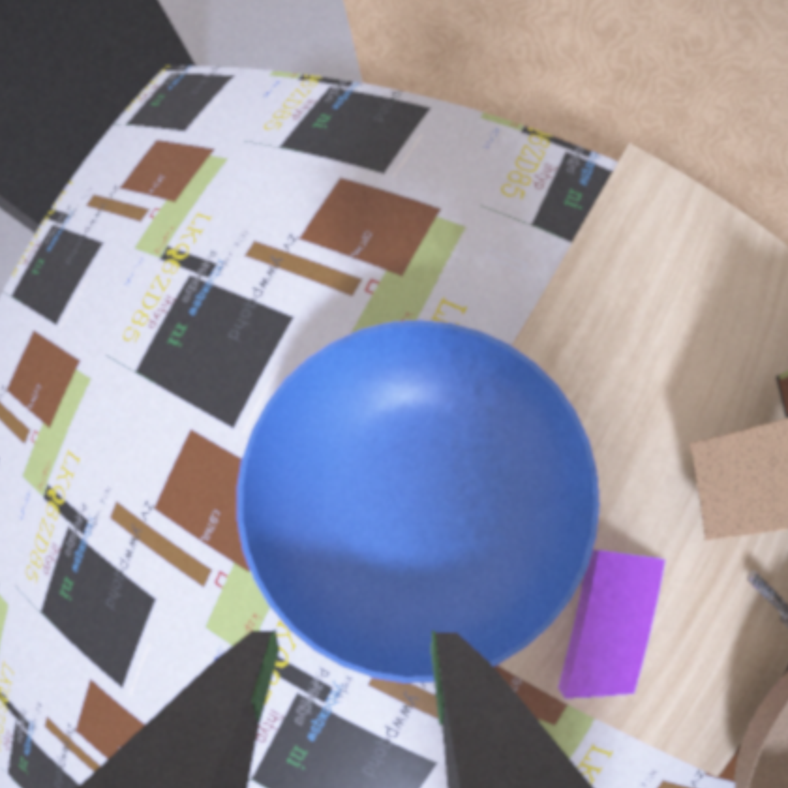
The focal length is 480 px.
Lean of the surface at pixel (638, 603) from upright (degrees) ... 70 degrees
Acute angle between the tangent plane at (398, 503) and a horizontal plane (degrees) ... 0 degrees
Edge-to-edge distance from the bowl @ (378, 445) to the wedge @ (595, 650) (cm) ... 2.2 cm
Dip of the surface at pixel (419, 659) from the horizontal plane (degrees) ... 64 degrees
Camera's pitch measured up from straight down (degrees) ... 16 degrees
